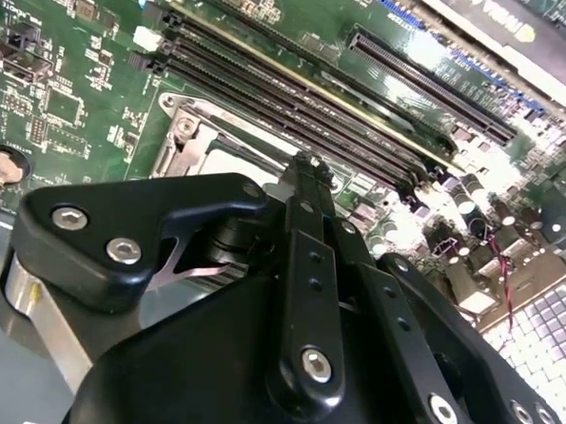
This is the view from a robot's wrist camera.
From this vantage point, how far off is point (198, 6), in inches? about 5.3in
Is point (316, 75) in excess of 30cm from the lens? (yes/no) no
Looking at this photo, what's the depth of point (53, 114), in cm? about 18.4cm
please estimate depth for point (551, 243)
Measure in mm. about 201mm
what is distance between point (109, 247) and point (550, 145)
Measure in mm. about 205mm
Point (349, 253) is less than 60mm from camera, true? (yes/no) no
